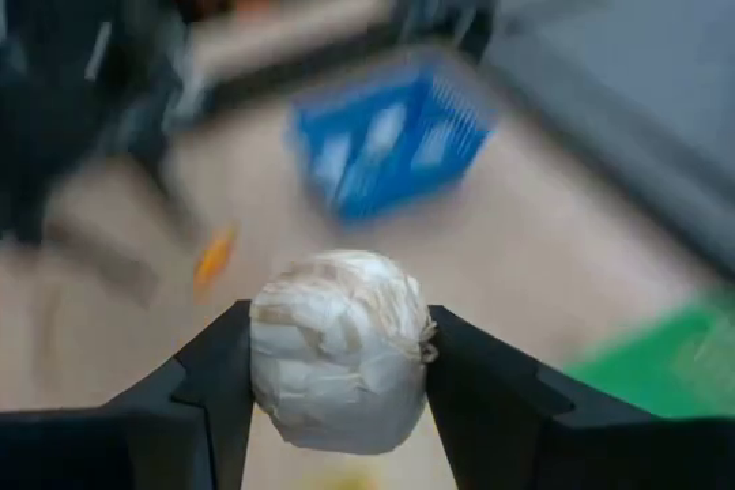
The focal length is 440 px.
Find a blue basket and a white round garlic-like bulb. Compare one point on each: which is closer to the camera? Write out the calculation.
Blue basket: pixel (391, 131), depth: about 43.4 cm
White round garlic-like bulb: pixel (343, 328), depth: about 9.1 cm
Comparison: 9.1 < 43.4
Closer to the camera: white round garlic-like bulb
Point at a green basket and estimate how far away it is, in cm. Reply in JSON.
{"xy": [670, 369], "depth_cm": 29.4}
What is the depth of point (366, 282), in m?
0.101
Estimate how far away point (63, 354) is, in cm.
34.6
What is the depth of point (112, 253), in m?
0.396
